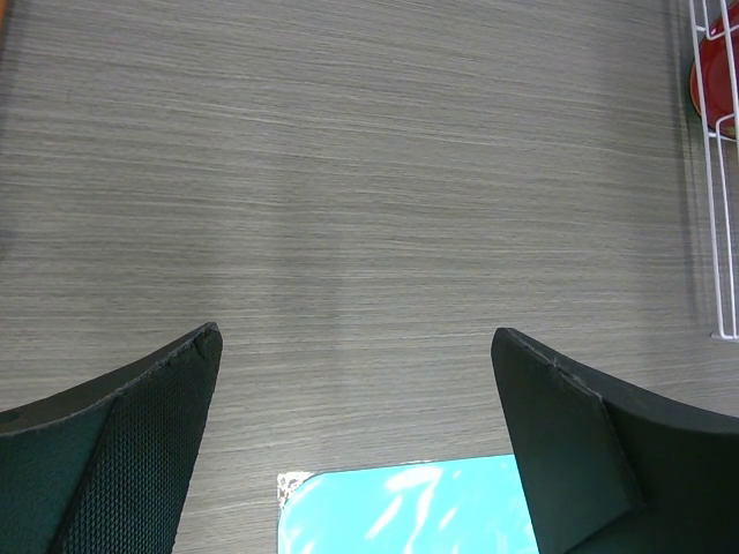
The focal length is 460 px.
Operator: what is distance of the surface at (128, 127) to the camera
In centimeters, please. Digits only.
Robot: 29.5
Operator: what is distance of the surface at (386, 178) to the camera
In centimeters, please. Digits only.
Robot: 34.6
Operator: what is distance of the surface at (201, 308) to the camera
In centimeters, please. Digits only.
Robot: 29.6
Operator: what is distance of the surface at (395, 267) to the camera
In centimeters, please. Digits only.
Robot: 33.9
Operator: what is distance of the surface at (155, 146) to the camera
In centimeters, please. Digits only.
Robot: 29.9
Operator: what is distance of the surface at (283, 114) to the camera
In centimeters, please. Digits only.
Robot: 32.8
